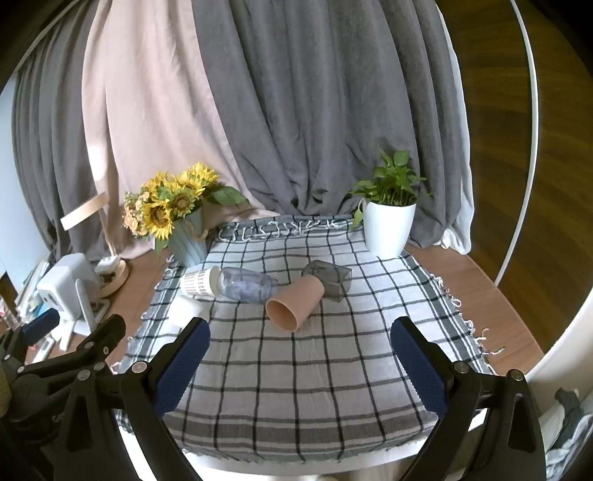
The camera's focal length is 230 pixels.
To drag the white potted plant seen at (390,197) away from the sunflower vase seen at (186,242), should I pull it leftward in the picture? no
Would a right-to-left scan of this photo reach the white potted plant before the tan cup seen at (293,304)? yes
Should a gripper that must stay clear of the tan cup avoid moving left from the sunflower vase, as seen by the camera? no
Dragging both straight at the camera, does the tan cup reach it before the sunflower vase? yes
